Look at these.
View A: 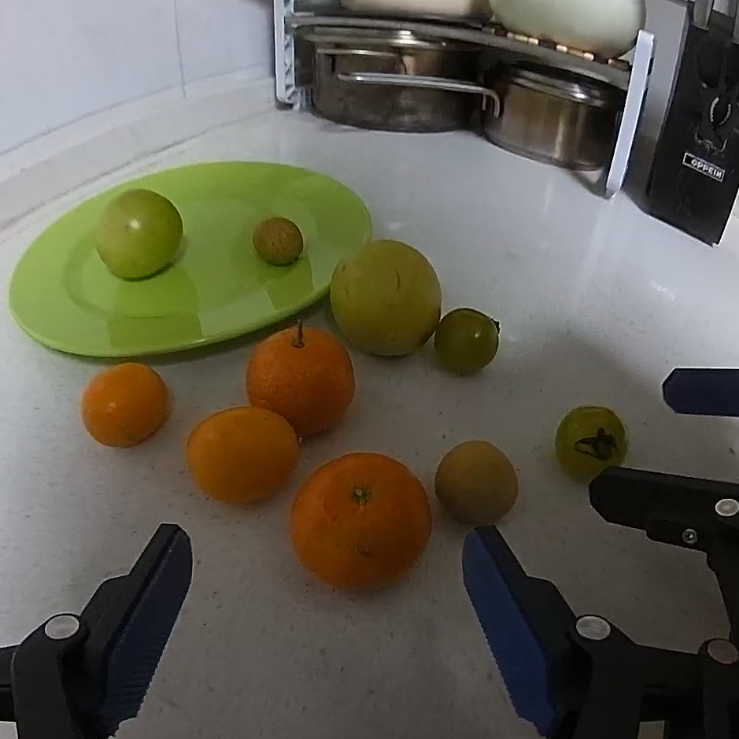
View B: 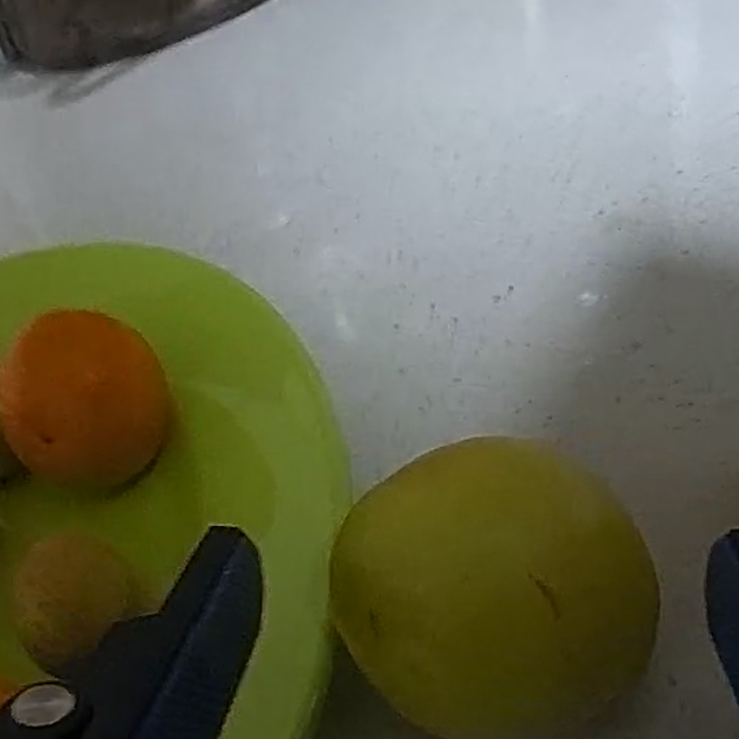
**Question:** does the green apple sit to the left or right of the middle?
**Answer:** Right

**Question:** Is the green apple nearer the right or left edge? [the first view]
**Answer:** Left

